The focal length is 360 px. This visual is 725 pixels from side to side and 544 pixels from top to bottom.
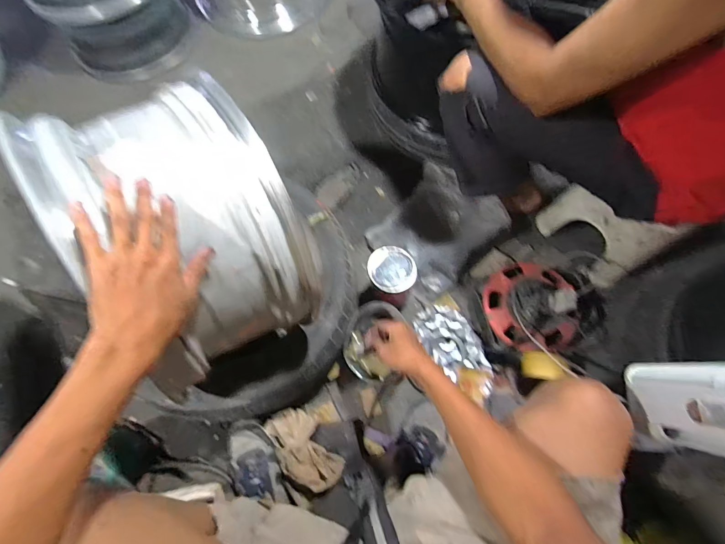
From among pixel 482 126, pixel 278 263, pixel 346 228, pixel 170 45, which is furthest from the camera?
pixel 170 45

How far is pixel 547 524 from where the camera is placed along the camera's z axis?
35.1cm

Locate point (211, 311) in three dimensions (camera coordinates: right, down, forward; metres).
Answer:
(-0.197, 0.051, 0.471)

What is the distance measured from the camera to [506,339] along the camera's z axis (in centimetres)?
77.3

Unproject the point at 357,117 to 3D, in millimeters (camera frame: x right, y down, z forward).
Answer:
(-17, -464, 1090)

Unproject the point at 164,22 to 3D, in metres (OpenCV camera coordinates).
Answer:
(-0.656, -0.827, 1.197)

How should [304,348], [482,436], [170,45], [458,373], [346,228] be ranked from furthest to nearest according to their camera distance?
1. [170,45]
2. [346,228]
3. [458,373]
4. [304,348]
5. [482,436]

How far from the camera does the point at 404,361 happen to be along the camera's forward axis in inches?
21.63

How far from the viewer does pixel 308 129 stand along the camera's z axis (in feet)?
3.543

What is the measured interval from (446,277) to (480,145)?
1.030 feet

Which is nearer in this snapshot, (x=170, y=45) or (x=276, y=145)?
(x=276, y=145)

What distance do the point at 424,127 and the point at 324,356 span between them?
0.604 metres

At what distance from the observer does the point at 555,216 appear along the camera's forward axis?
2.843 feet

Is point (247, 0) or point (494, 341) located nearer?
point (494, 341)

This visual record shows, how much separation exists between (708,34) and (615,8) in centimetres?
10.3

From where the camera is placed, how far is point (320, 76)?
3.765ft

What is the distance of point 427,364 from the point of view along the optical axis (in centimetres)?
53.2

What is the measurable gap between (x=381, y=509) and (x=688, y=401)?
0.397 metres

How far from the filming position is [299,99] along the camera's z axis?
111.3 centimetres

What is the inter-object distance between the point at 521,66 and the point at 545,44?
37 millimetres

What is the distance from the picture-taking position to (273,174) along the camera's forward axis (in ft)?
1.507

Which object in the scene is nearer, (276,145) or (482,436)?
(482,436)

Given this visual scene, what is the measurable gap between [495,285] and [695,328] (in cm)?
38.3
